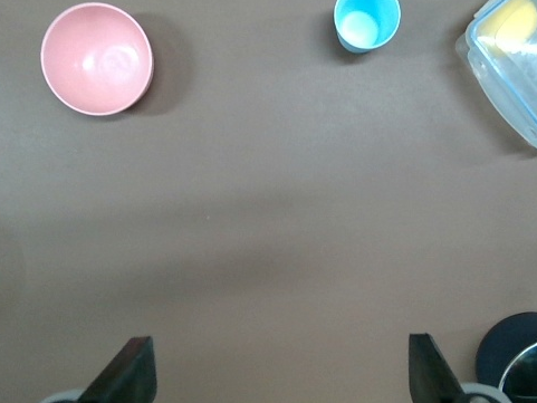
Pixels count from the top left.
width of the pink plate near (97, 56)?
Options: 0.132 m | 0.078 m
Answer:
0.132 m
What's the distance to the pink plate near (97, 56) from the camera position?
Options: 0.291 m | 0.572 m
Answer:
0.572 m
